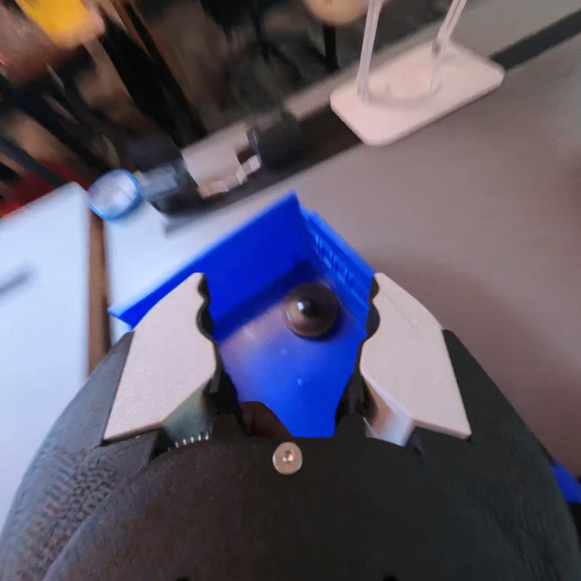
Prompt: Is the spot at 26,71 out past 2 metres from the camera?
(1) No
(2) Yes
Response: (1) No

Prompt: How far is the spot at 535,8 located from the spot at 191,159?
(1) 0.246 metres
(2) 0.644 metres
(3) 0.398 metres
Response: (2) 0.644 metres

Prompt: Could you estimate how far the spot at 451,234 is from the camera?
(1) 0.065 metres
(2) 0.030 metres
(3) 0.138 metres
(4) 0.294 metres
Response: (4) 0.294 metres

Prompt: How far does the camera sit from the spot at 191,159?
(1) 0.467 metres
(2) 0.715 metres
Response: (1) 0.467 metres

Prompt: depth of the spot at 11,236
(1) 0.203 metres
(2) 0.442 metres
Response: (2) 0.442 metres

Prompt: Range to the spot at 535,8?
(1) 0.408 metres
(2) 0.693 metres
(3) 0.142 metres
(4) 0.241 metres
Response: (1) 0.408 metres

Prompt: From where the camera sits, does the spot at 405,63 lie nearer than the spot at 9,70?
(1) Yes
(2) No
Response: (1) Yes

